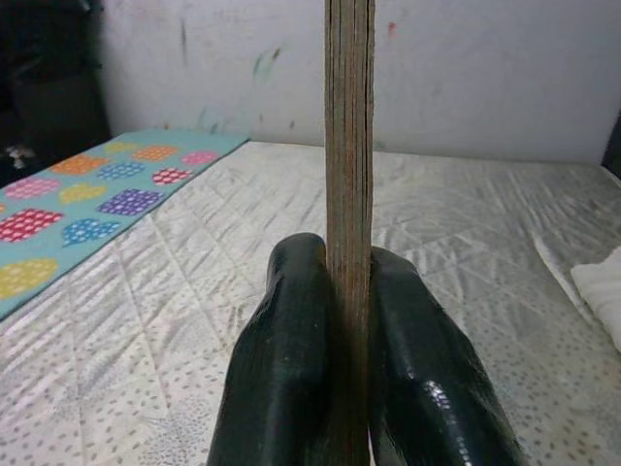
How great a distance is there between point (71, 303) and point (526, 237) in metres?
0.94

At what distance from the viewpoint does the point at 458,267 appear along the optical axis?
0.79 meters

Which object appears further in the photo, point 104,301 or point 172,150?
point 172,150

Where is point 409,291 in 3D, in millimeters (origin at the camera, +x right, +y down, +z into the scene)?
(18, 11, 73)

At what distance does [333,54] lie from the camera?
8.0cm

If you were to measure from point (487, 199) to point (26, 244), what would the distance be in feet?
3.70

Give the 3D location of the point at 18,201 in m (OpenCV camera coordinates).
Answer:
(-0.794, -0.086, 1.055)

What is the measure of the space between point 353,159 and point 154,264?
31.16 inches

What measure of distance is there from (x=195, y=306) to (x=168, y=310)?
0.149ft

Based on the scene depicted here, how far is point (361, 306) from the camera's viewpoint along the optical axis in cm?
7.9

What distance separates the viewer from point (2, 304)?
692mm

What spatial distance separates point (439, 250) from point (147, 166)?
0.94 metres

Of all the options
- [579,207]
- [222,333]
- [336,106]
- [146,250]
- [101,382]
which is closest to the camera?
[336,106]

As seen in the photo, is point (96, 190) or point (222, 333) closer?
point (222, 333)

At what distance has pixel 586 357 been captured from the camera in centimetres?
59.0

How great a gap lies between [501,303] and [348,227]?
0.70 metres

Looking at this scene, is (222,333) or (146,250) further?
(146,250)

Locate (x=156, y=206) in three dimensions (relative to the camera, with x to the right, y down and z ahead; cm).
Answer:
(-41.2, -7.1, 103.0)

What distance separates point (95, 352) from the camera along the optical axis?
1.942 feet

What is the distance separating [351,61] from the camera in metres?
0.08

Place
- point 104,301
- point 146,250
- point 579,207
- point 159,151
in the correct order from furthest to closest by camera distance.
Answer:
point 159,151
point 579,207
point 146,250
point 104,301

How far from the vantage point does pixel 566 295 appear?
28.25 inches

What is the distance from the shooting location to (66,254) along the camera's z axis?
0.83 metres
